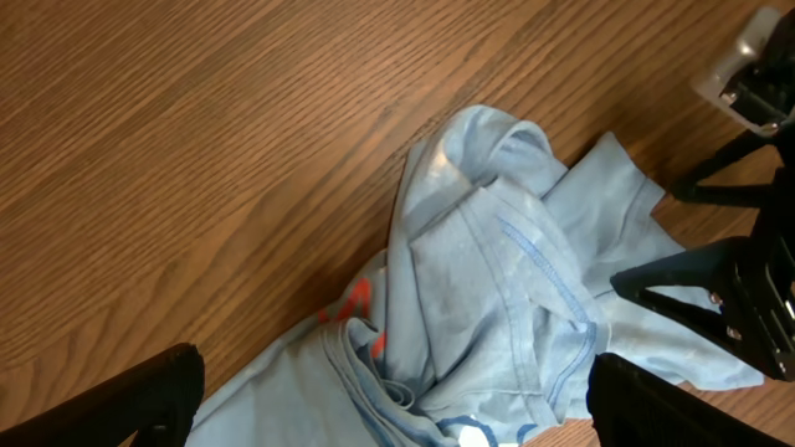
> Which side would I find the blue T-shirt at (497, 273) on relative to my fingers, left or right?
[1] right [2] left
[1] right
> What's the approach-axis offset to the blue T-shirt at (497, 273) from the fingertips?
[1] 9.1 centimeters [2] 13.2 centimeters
[2] 13.2 centimeters
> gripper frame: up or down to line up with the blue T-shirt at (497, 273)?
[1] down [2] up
[1] down
